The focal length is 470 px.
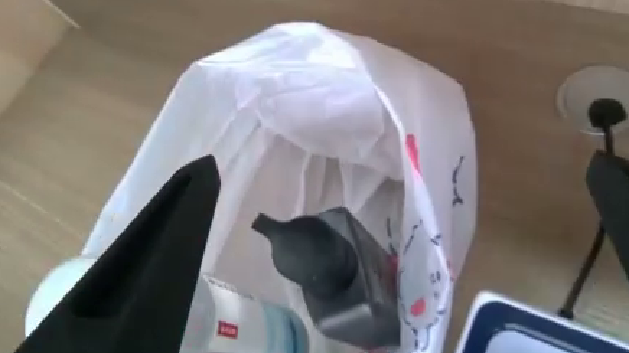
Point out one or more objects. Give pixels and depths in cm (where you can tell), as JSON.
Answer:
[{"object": "bag", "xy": [320, 95], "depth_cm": 30.9}, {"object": "black bottle", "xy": [336, 283], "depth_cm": 23.5}, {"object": "clear bottle", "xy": [247, 352]}]

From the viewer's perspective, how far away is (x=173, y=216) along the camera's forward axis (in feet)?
0.329

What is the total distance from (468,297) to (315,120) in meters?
0.158

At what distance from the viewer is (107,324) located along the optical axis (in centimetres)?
7.7

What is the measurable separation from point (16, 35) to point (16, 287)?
0.933 ft

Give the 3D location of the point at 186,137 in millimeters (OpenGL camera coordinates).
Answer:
(-83, 26, -324)

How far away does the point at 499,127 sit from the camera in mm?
343

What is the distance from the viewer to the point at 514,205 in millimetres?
310

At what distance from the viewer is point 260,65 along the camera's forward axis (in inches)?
12.16

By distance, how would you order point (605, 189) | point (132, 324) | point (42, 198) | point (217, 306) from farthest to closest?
point (42, 198) → point (217, 306) → point (605, 189) → point (132, 324)

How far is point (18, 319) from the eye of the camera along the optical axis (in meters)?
0.423

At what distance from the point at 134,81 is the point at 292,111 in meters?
0.261

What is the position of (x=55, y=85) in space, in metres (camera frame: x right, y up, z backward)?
(-0.290, 0.102, -0.566)

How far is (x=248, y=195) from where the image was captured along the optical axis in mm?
361

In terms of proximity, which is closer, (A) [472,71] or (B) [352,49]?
(B) [352,49]

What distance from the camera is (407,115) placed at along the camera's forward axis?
0.263m

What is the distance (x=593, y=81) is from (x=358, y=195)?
0.195 metres

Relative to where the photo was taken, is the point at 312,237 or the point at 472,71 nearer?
the point at 312,237
